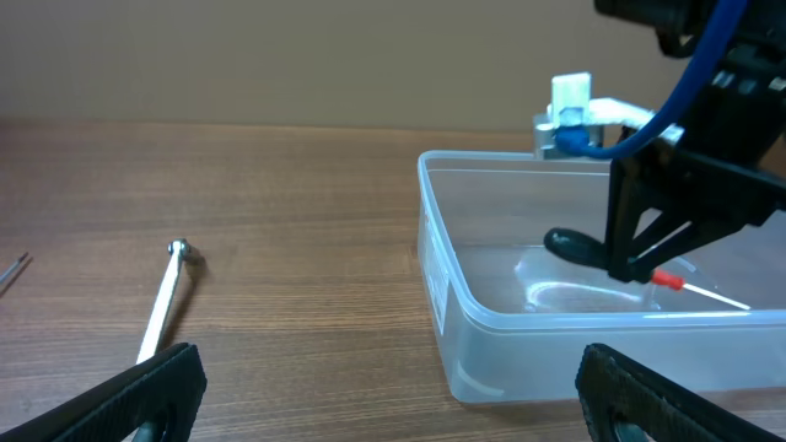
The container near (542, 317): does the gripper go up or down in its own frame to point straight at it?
To aim directly at the container near (542, 317), the end effector must shift, in its own frame, down.
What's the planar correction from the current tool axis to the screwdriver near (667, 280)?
The alignment correction needed for the screwdriver near (667, 280) in the gripper's own frame is 8.2 in right and 4.0 in down.
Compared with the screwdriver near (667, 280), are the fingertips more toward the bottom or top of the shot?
The fingertips are closer to the bottom edge than the screwdriver near (667, 280).
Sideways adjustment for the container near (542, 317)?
Relative to the jaws, the side-to-side position of the container is 2.9 in right.
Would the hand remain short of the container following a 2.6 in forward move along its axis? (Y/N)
Y
